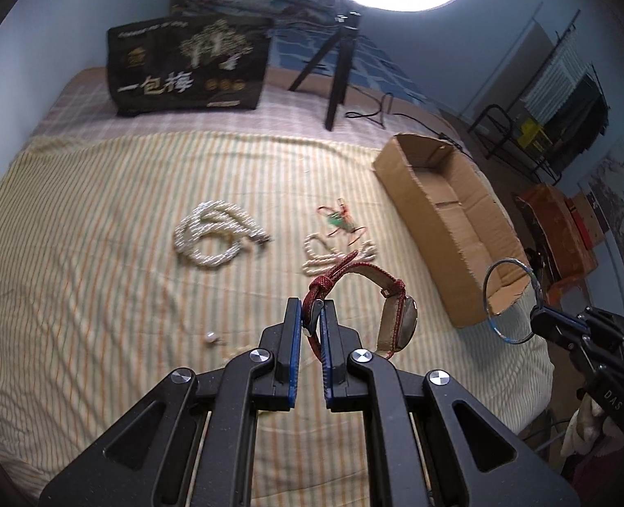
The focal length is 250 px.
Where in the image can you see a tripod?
[340, 71]

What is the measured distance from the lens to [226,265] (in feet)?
0.73

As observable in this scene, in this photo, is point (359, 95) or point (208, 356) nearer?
point (208, 356)

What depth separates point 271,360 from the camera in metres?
0.08

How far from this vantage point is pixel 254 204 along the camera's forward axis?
25.9 cm

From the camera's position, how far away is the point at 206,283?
0.680ft

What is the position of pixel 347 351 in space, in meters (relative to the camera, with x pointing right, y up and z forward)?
(0.012, -0.034, 0.083)

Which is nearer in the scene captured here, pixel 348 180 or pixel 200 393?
pixel 200 393

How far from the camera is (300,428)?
6.91 inches

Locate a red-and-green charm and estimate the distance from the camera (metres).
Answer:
(341, 223), 0.283 metres

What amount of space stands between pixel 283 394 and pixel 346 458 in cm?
18.3

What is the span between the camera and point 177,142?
0.859ft

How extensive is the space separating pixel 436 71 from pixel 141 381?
2212 millimetres

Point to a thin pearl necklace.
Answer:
(328, 258)

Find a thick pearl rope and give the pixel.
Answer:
(209, 238)

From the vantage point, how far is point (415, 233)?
296 mm

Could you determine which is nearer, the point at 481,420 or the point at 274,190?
the point at 481,420

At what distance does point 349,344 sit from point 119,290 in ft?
0.66

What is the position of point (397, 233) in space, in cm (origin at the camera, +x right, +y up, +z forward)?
(10.6, 2.4, 30.2)

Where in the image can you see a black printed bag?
[184,66]

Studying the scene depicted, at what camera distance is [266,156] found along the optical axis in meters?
0.29

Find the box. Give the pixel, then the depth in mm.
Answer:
(443, 221), 244 mm

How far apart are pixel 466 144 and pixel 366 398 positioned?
1954 millimetres
